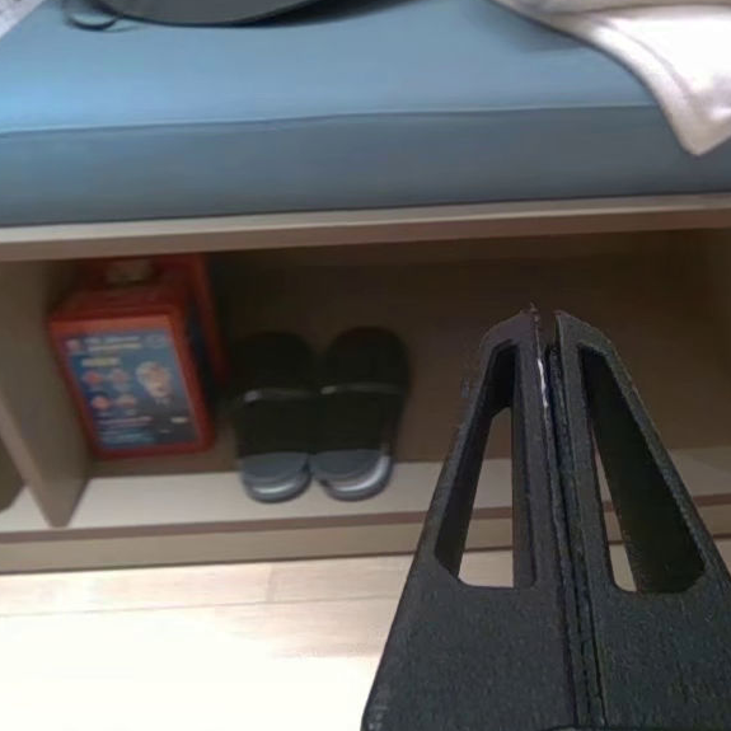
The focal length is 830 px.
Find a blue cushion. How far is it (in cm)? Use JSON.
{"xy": [398, 98], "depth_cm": 66.4}
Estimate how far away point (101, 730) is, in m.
0.801
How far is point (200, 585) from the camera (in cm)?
92.6
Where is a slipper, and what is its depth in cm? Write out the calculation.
Position in the image: (364, 375)
Edges: (317, 410), (399, 417)
Apparent size = sqrt((399 - 317)^2 + (417 - 410)^2) = 82 px
True size: about 9.7 cm
Distance = focal length * true size / apparent size = 830 * 9.7 / 82 = 98.2 cm
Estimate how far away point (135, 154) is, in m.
0.664
